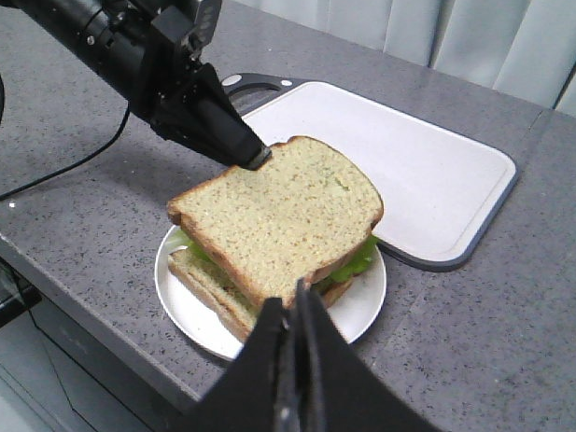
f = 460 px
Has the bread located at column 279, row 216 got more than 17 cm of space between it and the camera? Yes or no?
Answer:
yes
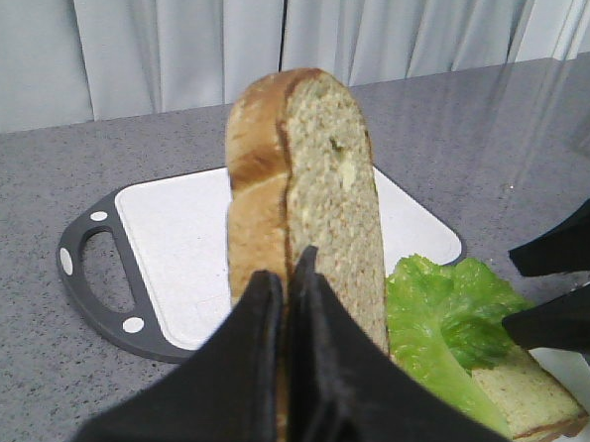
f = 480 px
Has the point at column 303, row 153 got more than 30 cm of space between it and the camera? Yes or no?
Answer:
no
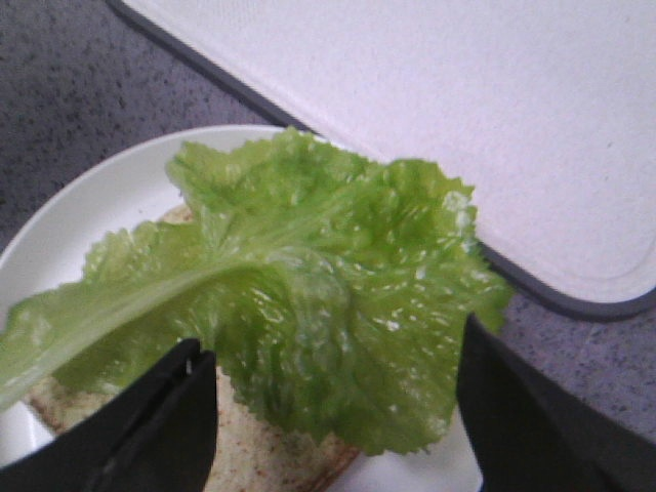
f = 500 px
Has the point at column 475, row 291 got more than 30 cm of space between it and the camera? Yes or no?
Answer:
no
